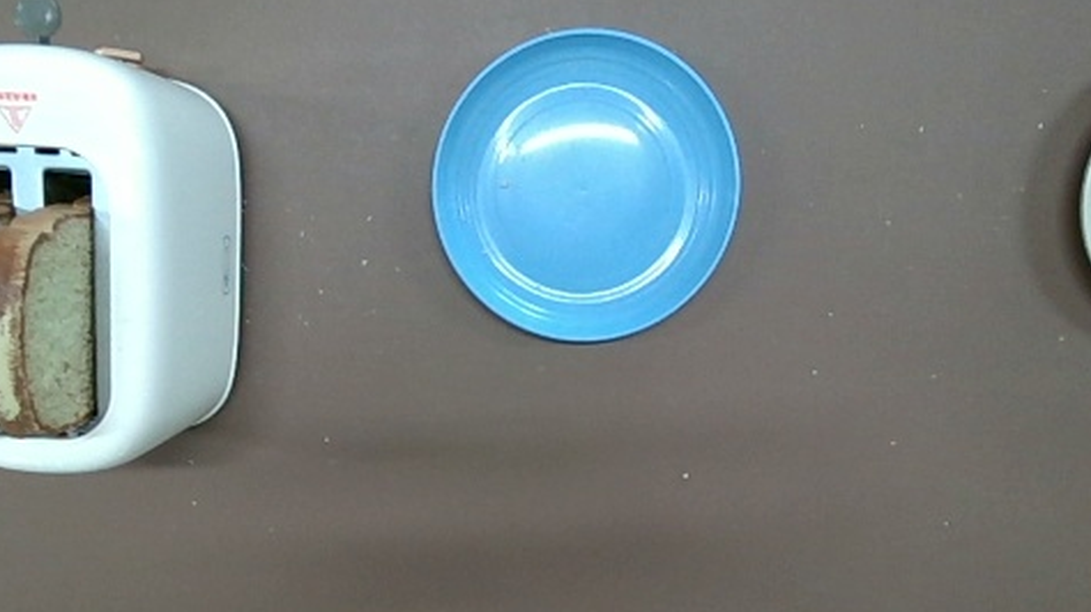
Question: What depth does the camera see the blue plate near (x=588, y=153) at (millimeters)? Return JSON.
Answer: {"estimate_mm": 590}

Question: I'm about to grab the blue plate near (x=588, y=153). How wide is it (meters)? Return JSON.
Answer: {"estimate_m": 0.198}

